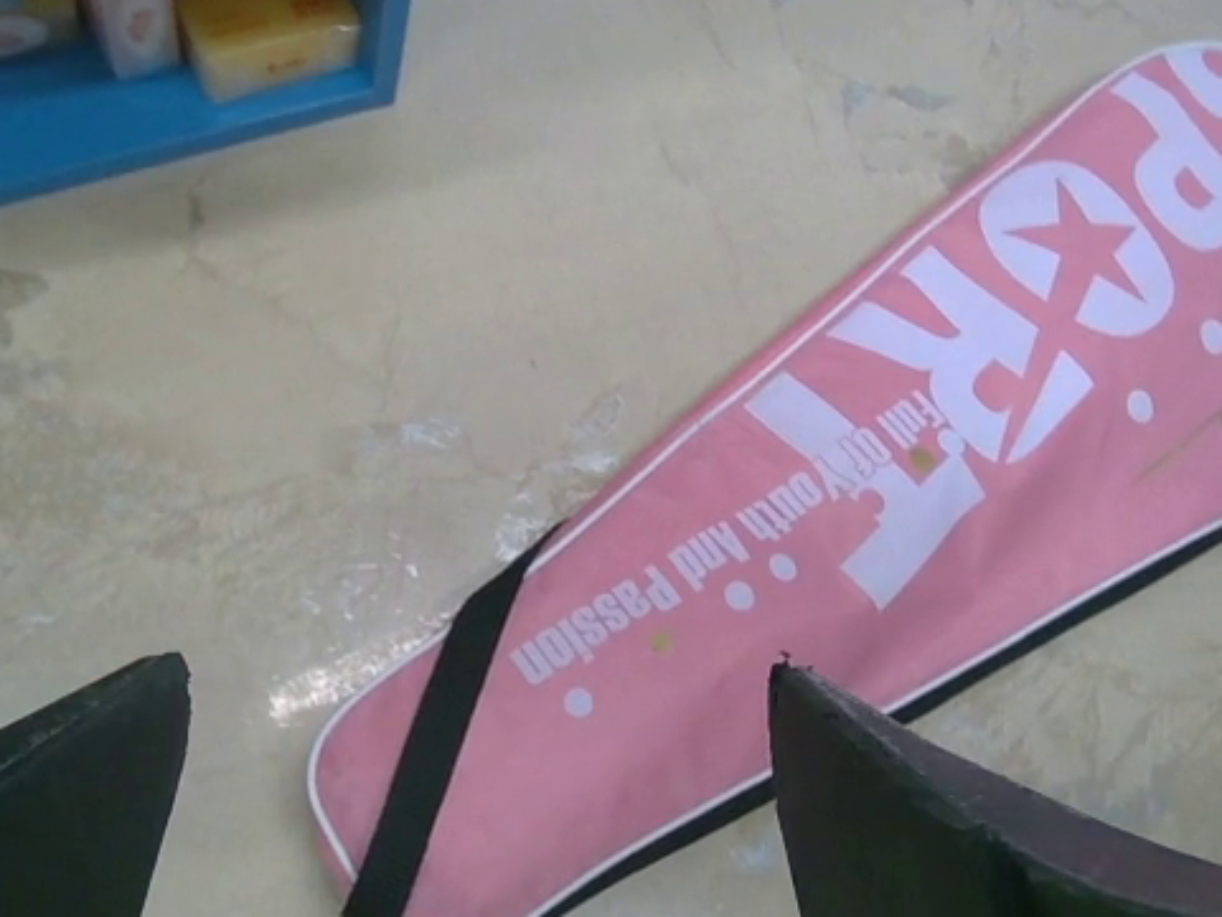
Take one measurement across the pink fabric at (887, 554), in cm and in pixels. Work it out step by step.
Physical size ≈ 15.8 cm
Edge pixels: (770, 349), (955, 674)
Size in the image = √((955 − 770)² + (674 − 349)²) = 374 px
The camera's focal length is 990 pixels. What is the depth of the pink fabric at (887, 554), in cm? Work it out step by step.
Distance = focal length × physical size / size in the image = 990 × 15.8 / 374 = 41.8 cm
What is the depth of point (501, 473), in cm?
40.5
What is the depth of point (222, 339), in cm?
39.4
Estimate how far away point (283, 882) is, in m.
0.340
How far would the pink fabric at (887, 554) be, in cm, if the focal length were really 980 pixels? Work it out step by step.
Distance = focal length × physical size / size in the image = 980 × 15.8 / 374 = 41.4 cm
